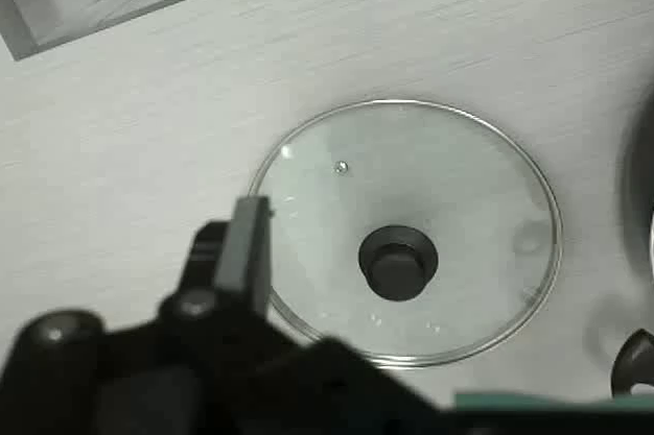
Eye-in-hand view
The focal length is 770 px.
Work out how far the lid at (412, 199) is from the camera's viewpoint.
60.1 cm
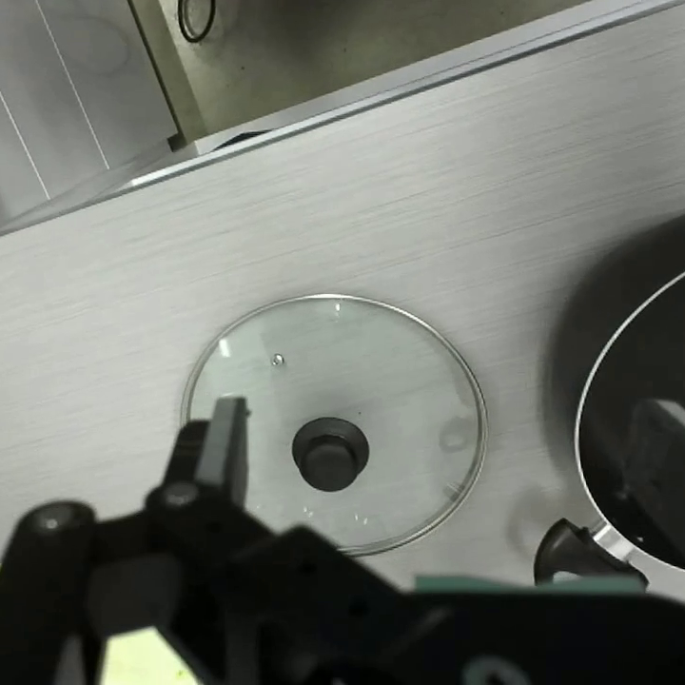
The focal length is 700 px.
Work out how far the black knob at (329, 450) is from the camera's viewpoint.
51.4 cm
